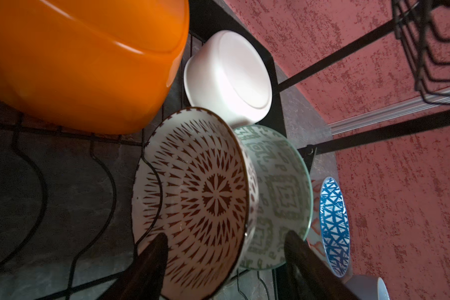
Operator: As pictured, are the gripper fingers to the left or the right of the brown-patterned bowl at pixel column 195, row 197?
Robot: right
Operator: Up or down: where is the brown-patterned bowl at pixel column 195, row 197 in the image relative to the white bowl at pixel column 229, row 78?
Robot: down
